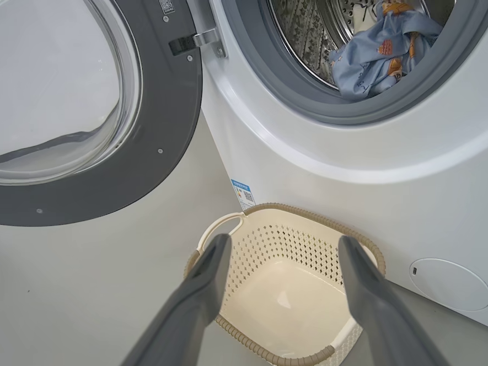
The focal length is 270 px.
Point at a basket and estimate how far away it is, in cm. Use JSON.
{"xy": [284, 313], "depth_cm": 46.7}
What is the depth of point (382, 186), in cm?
34.2
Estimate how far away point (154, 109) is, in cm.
36.4
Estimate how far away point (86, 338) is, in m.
0.478
